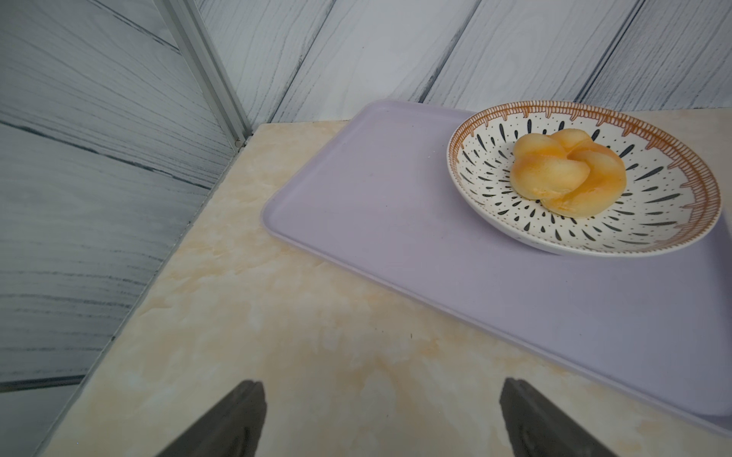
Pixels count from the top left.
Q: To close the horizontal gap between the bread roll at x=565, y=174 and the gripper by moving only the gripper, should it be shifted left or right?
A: right
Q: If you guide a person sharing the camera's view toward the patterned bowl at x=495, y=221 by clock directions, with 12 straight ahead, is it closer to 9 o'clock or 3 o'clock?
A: 3 o'clock
